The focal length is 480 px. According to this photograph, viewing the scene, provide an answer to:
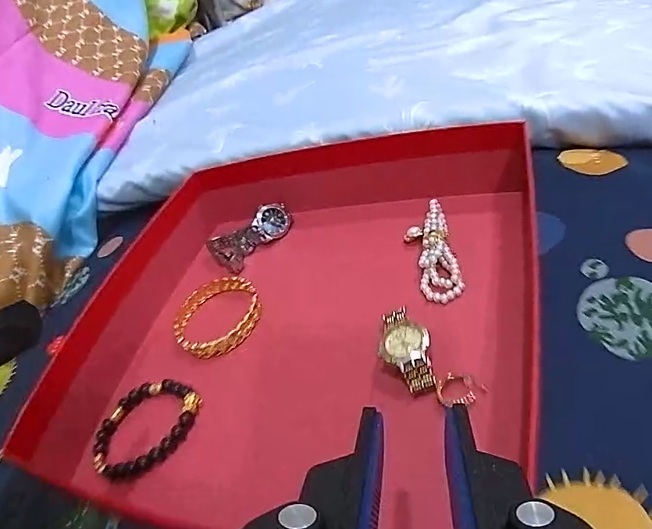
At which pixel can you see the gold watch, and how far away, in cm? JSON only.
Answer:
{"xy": [407, 347], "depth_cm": 20.5}

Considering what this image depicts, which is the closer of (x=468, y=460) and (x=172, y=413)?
(x=468, y=460)

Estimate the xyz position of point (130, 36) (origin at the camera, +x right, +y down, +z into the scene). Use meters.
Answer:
(-0.313, -0.349, 0.644)

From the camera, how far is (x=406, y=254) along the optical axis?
27.4 cm

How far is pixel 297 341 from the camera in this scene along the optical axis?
252mm

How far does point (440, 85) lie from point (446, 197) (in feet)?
0.398

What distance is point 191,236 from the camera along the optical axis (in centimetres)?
34.9

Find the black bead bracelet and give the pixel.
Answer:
[145, 429]

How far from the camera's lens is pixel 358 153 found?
30.4cm

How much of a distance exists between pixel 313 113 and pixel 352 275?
0.583 feet

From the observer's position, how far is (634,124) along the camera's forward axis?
27.2cm

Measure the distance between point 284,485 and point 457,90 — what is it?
0.992ft

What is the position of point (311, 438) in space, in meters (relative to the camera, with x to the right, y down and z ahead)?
(-0.008, 0.075, 0.203)

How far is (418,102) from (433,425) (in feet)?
0.820

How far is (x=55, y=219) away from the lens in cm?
41.3

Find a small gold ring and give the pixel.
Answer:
(456,389)

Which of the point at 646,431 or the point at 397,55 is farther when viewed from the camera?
the point at 397,55

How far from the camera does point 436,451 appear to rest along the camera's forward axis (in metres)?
0.178

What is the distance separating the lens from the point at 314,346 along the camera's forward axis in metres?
0.245

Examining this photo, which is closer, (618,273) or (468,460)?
(468,460)

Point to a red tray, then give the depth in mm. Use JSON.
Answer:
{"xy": [363, 144], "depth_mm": 298}
